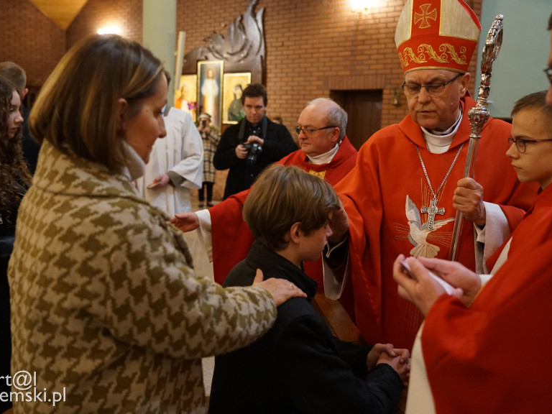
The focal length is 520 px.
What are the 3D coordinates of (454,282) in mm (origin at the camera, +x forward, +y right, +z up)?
(1287, 440, -185)

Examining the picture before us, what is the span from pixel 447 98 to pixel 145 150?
1.59m

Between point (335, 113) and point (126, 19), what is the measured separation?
12382 millimetres

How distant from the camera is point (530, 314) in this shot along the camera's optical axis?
1.00m

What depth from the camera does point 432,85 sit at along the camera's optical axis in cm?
235

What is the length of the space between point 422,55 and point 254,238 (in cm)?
126

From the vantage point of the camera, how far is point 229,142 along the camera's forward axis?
5.04 meters

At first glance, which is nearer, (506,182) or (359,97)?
(506,182)

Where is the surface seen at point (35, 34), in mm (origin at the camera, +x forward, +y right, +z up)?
(13660, -6261, 4484)

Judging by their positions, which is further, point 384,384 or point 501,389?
point 384,384

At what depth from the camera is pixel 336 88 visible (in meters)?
9.99

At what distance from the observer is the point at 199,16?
12.2 m

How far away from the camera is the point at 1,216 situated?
2.41m

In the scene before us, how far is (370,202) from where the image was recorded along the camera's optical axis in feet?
7.98

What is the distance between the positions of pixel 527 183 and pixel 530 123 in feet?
1.80

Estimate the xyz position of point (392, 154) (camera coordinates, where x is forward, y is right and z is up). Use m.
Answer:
(2.54, 0.57, 0.25)

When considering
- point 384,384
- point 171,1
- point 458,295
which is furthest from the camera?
point 171,1

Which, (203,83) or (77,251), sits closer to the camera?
(77,251)

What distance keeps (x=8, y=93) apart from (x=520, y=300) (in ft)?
7.80

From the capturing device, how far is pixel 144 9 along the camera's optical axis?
22.4ft

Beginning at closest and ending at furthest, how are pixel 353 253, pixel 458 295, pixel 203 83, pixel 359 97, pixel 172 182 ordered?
pixel 458 295 < pixel 353 253 < pixel 172 182 < pixel 359 97 < pixel 203 83

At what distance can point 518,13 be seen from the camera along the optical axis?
7.53 m

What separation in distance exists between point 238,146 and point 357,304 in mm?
2728
